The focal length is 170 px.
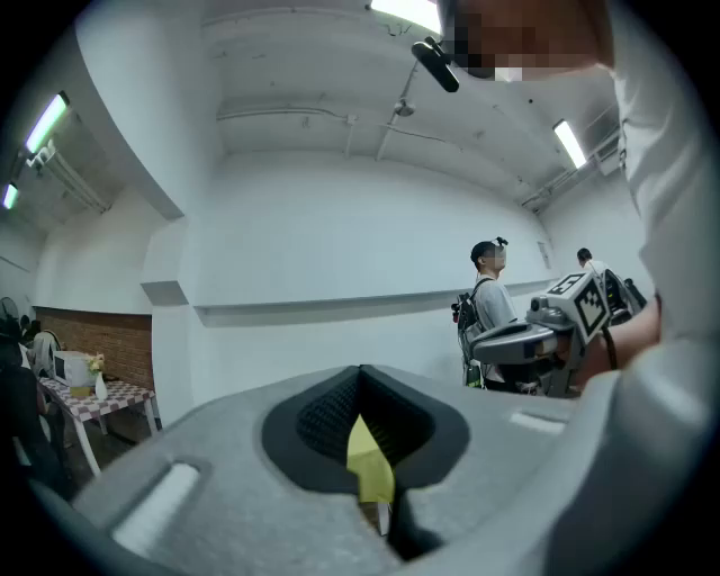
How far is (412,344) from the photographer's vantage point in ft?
4.47

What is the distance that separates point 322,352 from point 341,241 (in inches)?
34.27

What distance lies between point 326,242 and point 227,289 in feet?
2.65

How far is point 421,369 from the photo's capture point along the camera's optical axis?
1.32 meters

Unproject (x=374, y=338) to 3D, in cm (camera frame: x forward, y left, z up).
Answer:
(131.5, -12.5, -42.4)

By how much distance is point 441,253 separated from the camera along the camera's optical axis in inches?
59.43

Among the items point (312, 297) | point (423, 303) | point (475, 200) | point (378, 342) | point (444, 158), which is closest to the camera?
point (312, 297)

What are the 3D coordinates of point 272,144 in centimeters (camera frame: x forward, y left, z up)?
(137.2, 89.9, 148.0)

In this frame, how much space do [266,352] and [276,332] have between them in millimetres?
171

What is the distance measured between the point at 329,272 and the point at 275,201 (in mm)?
796

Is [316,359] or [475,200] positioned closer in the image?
[316,359]

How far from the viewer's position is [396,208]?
1.54 metres

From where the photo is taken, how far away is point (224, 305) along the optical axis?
3.288 feet

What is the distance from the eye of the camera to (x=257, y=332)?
114.1 cm

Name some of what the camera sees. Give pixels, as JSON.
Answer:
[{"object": "yellow cloth", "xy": [368, 462]}]

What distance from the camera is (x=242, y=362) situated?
105.7 centimetres

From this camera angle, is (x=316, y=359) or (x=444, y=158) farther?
(x=444, y=158)

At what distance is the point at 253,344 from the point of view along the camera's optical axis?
1113 mm
